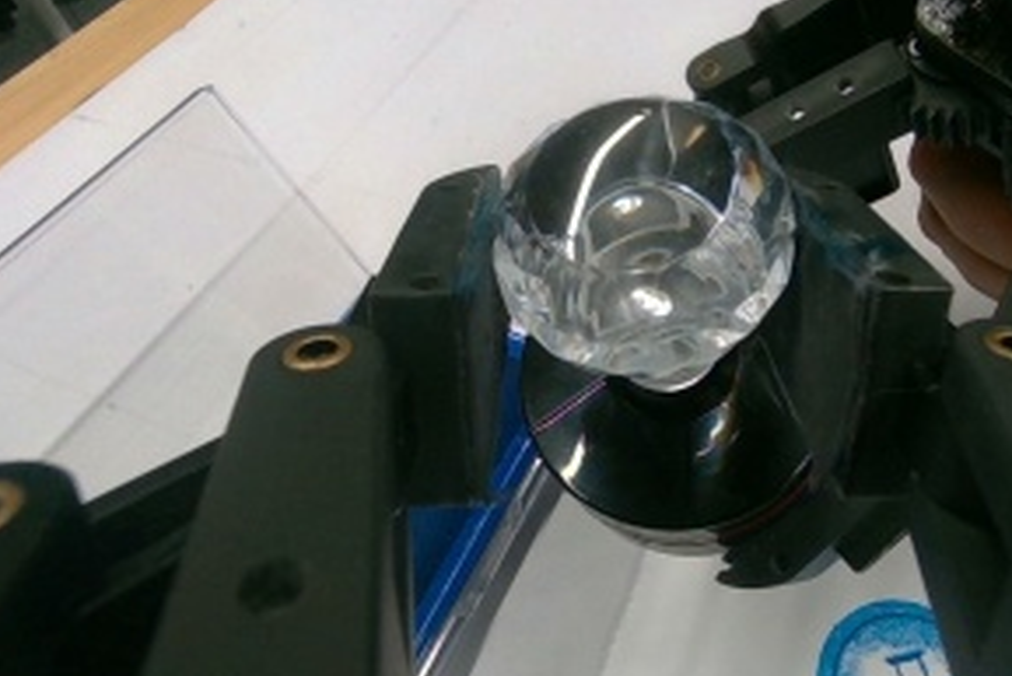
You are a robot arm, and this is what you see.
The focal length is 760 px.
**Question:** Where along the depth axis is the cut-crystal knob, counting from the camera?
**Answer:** ~94 millimeters

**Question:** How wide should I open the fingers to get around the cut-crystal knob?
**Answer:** ~36 millimeters

